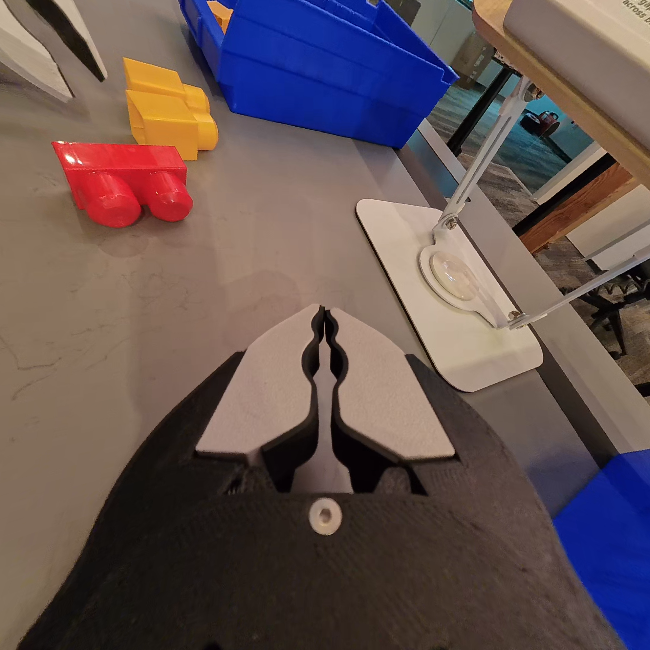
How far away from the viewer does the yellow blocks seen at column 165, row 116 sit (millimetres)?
About 196 millimetres.
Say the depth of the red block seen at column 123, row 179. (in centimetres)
About 16.5 centimetres.
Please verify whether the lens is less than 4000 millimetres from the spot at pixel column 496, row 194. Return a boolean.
True
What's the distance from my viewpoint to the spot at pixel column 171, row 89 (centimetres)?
About 21.5 centimetres.
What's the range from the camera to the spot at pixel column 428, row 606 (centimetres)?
About 4.0 centimetres.
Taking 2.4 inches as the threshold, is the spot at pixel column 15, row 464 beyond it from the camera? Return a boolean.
True
